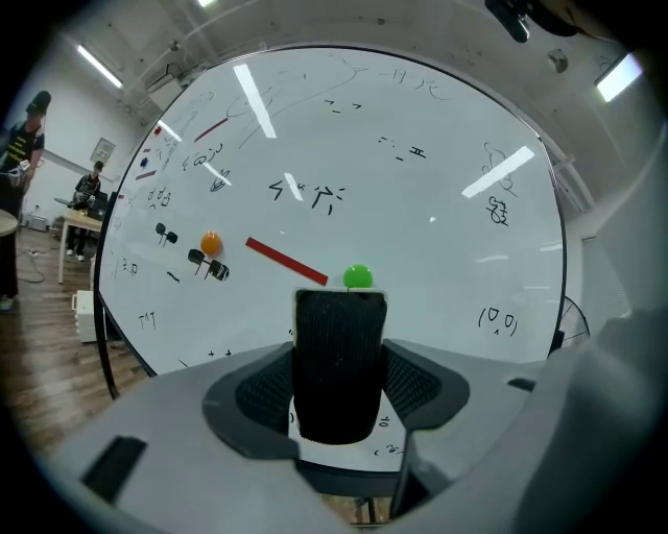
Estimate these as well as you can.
**Give the depth of the orange magnet @ (210, 241) relative to the camera. In metres, please.**
0.167

**Tell me: point (347, 338) or the green magnet @ (359, 276), which is nearer the camera?**
point (347, 338)

**Pick the nearer of the whiteboard @ (439, 229) and the eraser @ (337, 323).**
eraser

**Give the depth of the red strip @ (286, 259) relative to the camera. In metres, please.**
0.170

**distance camera point (432, 166)
In metres, please.**
0.173

**From this vantage point, how far off is point (429, 174)? In metres, please.**
0.172

**Now find how far point (208, 277) is from the orange magnet @ (210, 241). In metres, please.**
0.047

